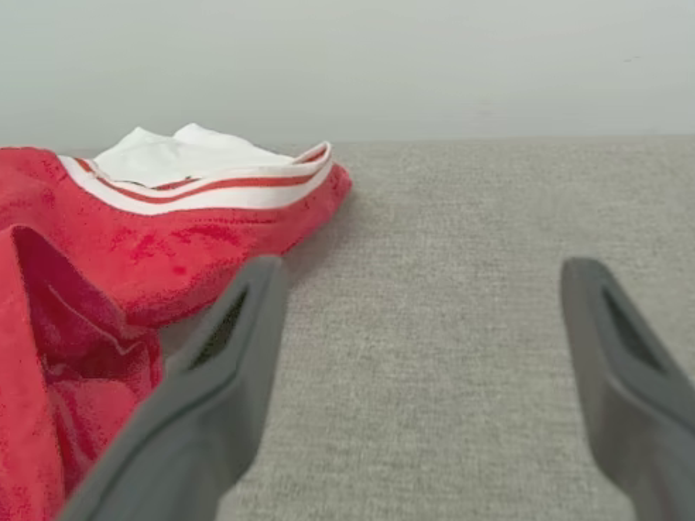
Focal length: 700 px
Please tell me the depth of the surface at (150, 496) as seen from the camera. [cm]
7.4 centimetres
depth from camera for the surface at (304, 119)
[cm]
56.9 centimetres
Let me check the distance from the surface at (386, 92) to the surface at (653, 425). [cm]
49.2 centimetres
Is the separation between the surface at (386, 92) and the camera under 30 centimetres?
no
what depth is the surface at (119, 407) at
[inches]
8.5 inches
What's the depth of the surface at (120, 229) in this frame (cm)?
26.7 centimetres
